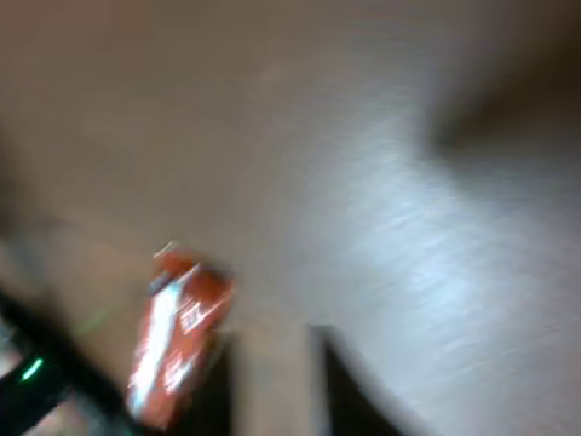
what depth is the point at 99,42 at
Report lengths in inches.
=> 6.8 inches
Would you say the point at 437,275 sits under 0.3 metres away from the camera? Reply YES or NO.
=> YES
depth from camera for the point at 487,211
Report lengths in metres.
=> 0.115 metres
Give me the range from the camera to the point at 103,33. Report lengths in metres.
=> 0.168 metres
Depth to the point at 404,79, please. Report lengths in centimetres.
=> 11.1 centimetres
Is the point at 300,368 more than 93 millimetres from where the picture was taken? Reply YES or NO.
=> YES
